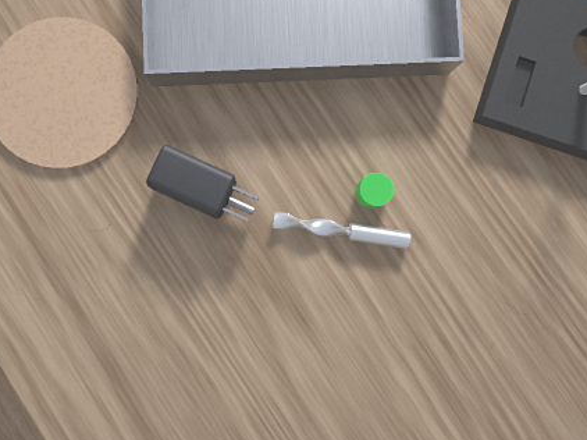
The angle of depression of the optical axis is 84°.
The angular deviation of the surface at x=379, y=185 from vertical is 90°.
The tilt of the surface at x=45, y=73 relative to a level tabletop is 0°.
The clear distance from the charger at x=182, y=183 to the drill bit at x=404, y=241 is 0.012 m.
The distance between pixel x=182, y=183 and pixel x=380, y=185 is 0.108 m.
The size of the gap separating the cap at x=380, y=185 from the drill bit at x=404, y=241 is 0.010 m.
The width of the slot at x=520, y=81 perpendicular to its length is 0.010 m.
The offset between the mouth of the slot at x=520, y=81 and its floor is 0.003 m.
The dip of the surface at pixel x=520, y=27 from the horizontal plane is 1°.
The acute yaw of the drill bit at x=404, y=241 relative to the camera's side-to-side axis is 9°.
